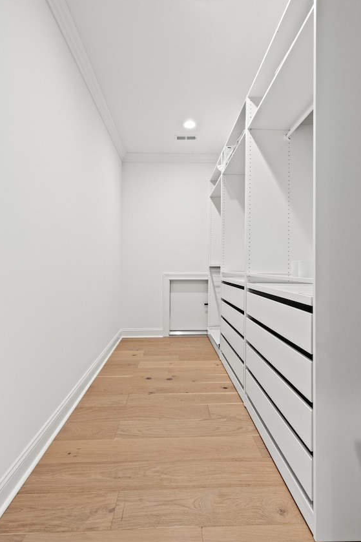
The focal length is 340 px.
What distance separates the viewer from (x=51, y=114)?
71.3 inches

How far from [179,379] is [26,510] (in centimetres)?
164

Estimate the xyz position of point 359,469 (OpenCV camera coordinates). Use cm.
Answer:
(58, 64, 109)

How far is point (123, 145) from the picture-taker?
4.22m

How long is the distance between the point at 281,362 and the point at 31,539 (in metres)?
1.12

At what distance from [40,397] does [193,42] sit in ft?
7.78

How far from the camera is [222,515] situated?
4.02 ft

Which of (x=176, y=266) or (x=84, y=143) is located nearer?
(x=84, y=143)

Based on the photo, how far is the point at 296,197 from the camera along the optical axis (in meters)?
2.16

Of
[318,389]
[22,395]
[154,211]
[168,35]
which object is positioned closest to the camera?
[318,389]

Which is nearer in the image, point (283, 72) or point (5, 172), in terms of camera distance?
point (5, 172)

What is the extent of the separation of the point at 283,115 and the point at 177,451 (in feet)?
6.33

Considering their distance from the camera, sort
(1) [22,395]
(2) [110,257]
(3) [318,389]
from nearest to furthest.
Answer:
(3) [318,389] → (1) [22,395] → (2) [110,257]

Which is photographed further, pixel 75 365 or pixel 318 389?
pixel 75 365

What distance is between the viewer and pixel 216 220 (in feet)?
14.3

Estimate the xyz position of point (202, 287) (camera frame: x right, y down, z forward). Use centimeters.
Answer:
(30, 23, 465)

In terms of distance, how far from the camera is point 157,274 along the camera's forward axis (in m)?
4.57

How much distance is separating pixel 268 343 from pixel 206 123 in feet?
8.78

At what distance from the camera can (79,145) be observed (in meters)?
2.36

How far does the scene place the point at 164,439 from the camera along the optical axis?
1783 mm

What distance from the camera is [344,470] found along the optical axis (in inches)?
43.2

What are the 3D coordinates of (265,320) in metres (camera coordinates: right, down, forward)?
(0.45, 0.26, 1.77)

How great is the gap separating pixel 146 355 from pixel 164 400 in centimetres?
129
